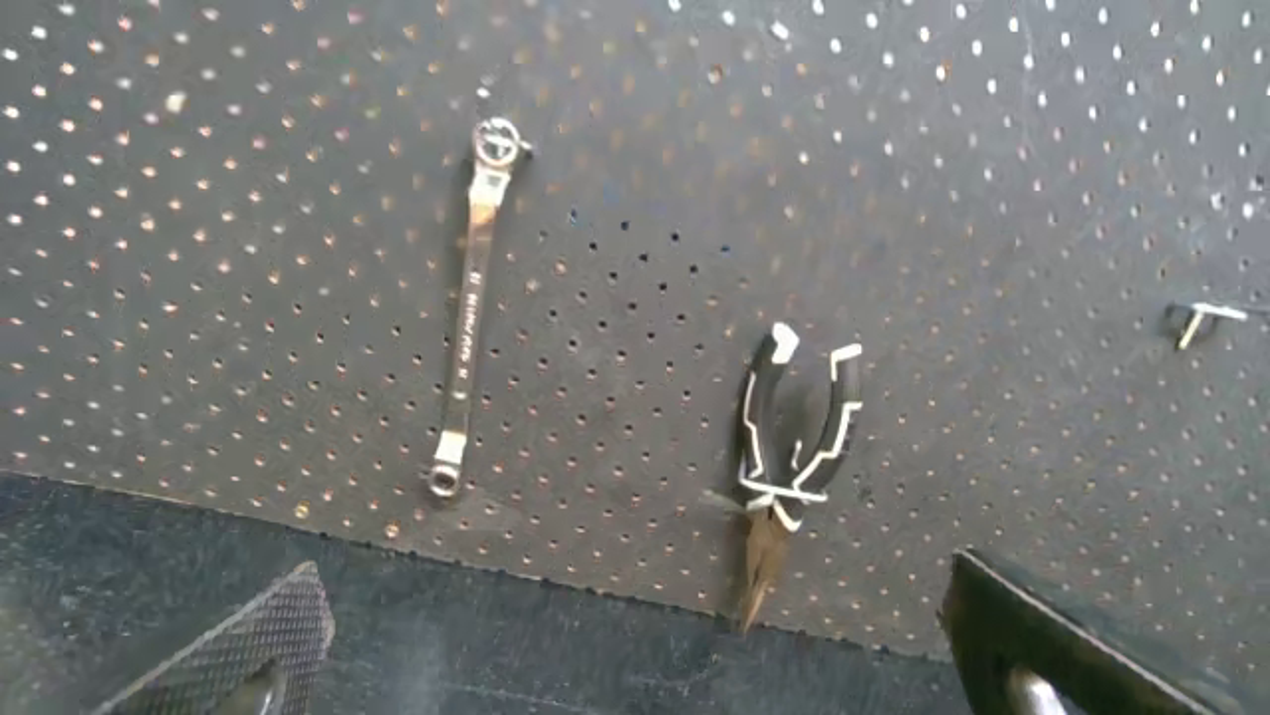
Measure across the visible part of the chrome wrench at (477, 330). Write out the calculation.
Real span ≈ 19.5 cm
Edges: (457, 491), (504, 121)
Apparent span = √((504 - 457)² + (491 - 121)²) = 373 px
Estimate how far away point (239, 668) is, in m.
0.081
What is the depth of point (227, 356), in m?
0.340
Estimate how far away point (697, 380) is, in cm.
34.0
